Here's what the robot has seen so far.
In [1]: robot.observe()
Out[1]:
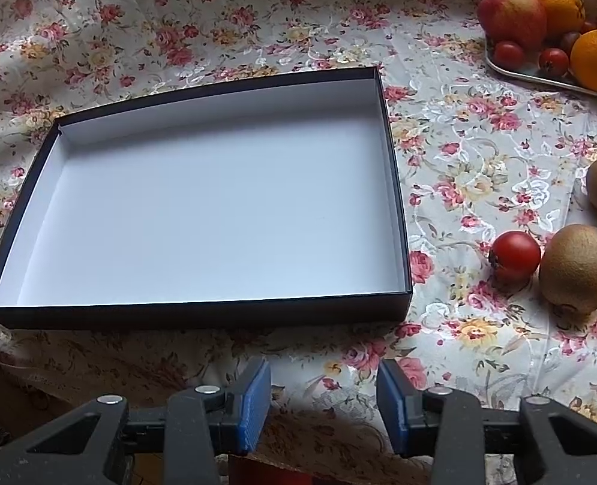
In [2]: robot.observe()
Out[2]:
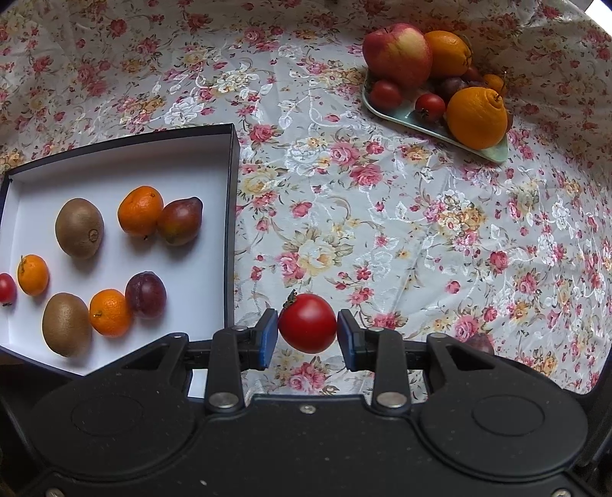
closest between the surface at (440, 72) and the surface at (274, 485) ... the surface at (274, 485)
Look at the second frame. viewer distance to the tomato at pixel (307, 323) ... 5.4 in
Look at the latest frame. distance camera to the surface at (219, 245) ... 8.9 in
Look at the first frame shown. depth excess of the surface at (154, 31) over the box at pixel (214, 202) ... 4.7 in
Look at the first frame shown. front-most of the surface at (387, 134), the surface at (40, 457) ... the surface at (40, 457)
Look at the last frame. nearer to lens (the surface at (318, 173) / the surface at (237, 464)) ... the surface at (237, 464)
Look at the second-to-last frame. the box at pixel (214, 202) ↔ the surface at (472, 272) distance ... 7.9 in
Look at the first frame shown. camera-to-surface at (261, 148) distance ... 14.7 in
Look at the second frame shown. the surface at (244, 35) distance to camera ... 11.2 in
